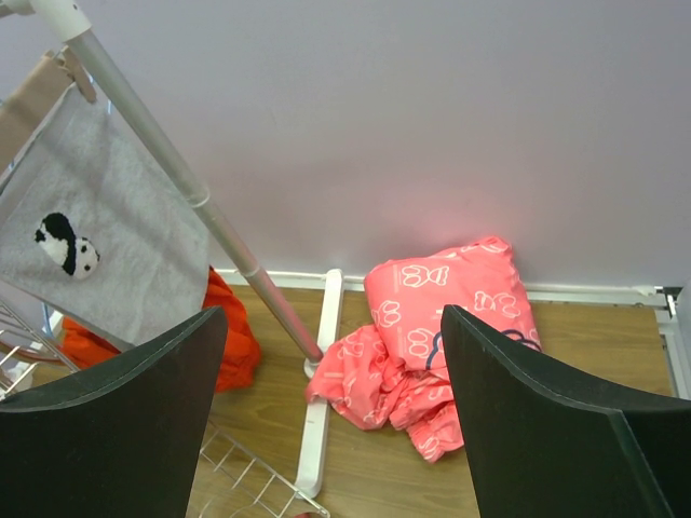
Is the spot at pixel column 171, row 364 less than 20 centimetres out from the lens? yes
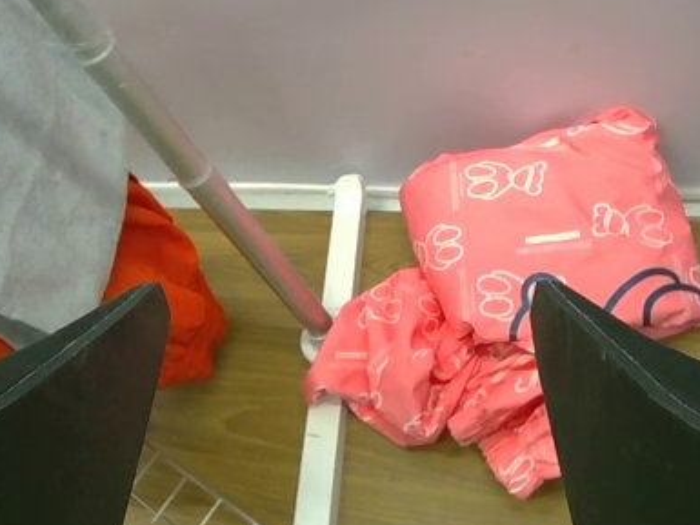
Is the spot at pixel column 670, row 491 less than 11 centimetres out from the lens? yes
